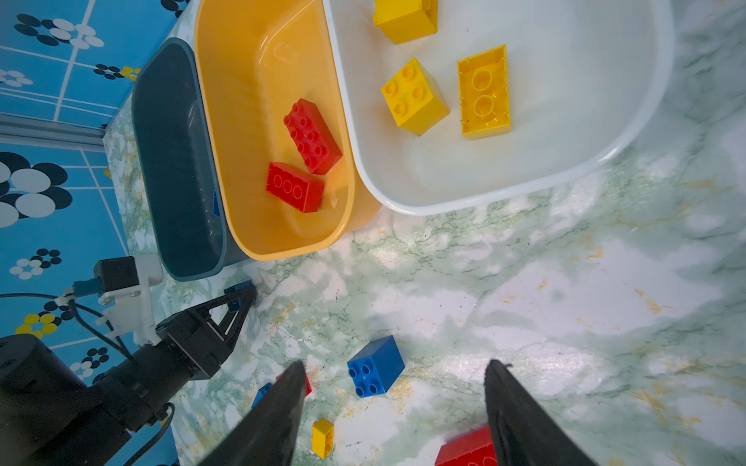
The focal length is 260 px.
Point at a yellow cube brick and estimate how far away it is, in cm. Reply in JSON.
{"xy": [413, 96], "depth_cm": 17.9}
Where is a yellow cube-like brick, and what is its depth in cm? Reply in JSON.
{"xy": [322, 440], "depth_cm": 30.3}
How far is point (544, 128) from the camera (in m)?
0.180
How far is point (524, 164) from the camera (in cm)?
18.8
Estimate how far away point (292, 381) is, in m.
0.079
